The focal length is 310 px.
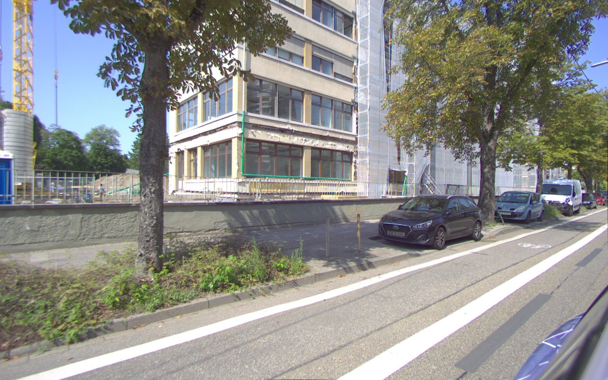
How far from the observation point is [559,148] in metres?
21.2

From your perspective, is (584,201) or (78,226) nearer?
(78,226)

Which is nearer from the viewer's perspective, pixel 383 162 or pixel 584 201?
pixel 584 201

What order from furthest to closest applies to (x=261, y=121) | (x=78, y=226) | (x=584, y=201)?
(x=584, y=201) > (x=261, y=121) > (x=78, y=226)

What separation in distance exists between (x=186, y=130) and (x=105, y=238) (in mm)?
20409

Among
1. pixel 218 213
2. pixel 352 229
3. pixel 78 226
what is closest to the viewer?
pixel 78 226

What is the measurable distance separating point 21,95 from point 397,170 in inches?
1309

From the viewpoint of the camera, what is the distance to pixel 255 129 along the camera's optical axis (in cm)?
2133

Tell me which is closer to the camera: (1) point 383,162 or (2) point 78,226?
(2) point 78,226

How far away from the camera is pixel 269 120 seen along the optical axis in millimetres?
21823

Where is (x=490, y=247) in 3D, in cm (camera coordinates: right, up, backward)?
(525, -162, -866)

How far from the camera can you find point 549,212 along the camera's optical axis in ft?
62.1

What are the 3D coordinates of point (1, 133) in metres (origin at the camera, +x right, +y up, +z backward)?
(-21.46, 3.63, -22.59)

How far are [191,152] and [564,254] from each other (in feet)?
83.6

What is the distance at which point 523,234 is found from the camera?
1134 cm

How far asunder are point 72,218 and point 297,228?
643 cm

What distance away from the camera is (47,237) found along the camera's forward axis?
23.0ft

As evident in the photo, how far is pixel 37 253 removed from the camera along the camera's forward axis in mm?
6544

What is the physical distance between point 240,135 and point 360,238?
13.2 metres

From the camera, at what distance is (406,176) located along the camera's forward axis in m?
30.7

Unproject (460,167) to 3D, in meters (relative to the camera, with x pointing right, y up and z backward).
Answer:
(19.68, 2.27, -38.52)

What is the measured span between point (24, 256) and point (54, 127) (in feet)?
272

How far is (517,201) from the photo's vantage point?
1588 cm
